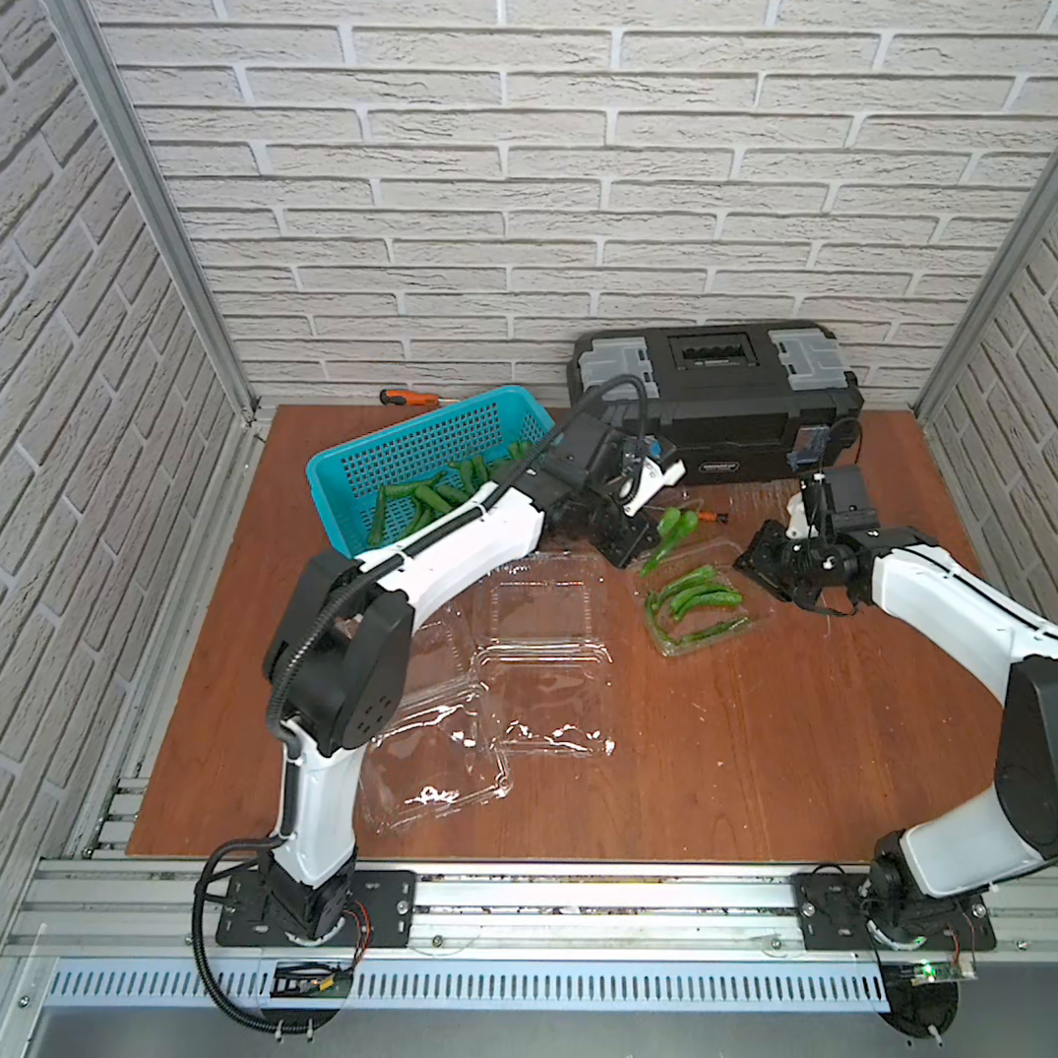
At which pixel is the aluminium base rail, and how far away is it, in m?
(479, 940), 0.743 m
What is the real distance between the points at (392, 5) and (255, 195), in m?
0.33
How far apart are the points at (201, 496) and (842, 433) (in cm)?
99.4
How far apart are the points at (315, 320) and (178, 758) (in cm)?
66.1
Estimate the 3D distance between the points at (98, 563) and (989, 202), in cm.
126.1
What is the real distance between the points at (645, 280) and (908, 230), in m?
0.38
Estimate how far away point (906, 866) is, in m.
0.66
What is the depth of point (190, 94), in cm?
87.5
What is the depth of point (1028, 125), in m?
0.90
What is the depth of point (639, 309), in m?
1.13
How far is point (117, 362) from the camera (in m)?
0.90
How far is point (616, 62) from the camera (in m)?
0.85
